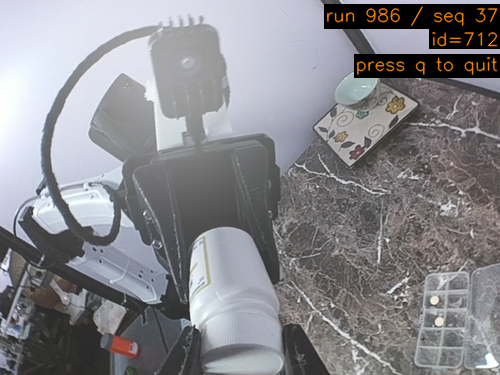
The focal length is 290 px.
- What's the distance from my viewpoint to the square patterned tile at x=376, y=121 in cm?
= 58.4
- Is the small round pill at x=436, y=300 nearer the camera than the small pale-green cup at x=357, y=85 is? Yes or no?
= Yes.
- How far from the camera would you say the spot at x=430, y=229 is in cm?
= 39.1
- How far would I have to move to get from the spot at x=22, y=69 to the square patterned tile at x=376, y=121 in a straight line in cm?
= 78.8
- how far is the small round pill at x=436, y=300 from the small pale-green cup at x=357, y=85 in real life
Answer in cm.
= 49.0
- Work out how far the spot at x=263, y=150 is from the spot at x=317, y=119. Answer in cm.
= 63.7
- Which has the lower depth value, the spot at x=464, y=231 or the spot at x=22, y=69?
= spot at x=464, y=231
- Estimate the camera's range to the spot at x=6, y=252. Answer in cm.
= 69.0
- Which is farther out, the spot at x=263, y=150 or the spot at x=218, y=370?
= spot at x=263, y=150
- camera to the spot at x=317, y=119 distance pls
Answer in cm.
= 76.0
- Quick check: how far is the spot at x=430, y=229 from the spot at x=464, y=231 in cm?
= 5.7
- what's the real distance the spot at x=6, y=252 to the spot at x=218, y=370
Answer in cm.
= 99.1
